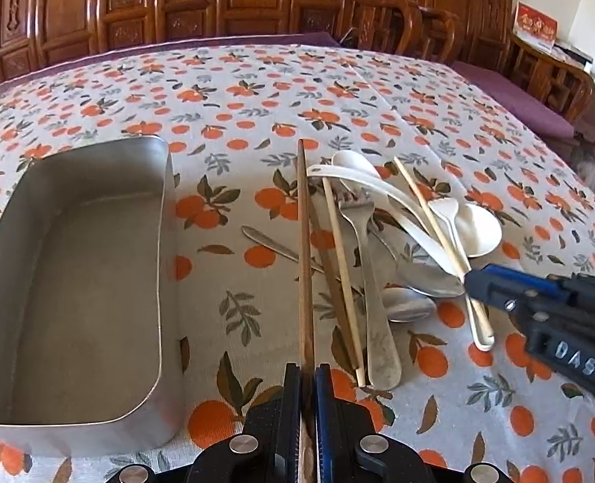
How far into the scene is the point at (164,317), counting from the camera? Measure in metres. 0.149
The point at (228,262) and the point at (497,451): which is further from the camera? point at (228,262)
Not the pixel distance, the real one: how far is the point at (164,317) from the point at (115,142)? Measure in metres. 0.164
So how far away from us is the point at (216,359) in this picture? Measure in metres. 0.185
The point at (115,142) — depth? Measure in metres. 0.240
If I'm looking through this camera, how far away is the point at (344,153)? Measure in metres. 0.306
